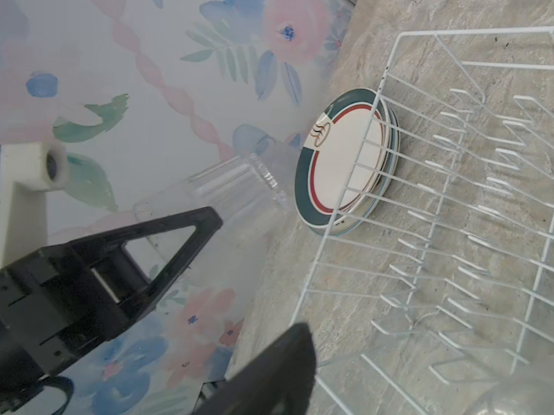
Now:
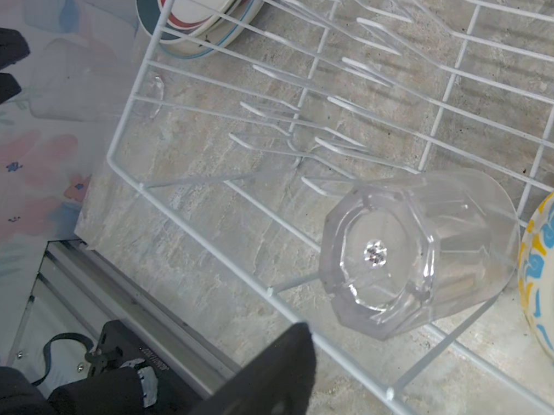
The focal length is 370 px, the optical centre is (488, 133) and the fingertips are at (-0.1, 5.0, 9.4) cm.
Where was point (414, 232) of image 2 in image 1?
out of view
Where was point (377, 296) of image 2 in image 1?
out of view
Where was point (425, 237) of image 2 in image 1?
out of view
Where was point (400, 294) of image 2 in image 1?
out of view
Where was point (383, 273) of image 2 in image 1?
out of view
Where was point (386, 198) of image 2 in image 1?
[505, 408]
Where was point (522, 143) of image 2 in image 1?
out of view
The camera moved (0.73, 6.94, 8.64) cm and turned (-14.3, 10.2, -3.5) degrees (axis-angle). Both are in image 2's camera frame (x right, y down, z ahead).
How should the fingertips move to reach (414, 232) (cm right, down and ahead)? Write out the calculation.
Match in image 1: out of view, so can't triangulate
Depth ≈ 16.2 cm
Right of the camera ≈ -3.2 cm
Down from the camera ≈ 4.1 cm
From the fingertips = (right, down, depth) - fingertips = (-3.2, 4.1, 16.2) - (-0.1, 5.0, 9.4) = (-3.1, -0.9, 6.8) cm
If I closed now, would that point be between the fingertips? no
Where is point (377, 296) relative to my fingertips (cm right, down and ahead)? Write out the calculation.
Match in image 1: out of view, so can't triangulate
Depth ≈ 16.9 cm
Right of the camera ≈ -5.0 cm
Down from the camera ≈ 7.0 cm
From the fingertips = (right, down, depth) - fingertips = (-5.0, 7.0, 16.9) - (-0.1, 5.0, 9.4) = (-4.9, 2.0, 7.5) cm
If I closed now, would that point be between the fingertips? no
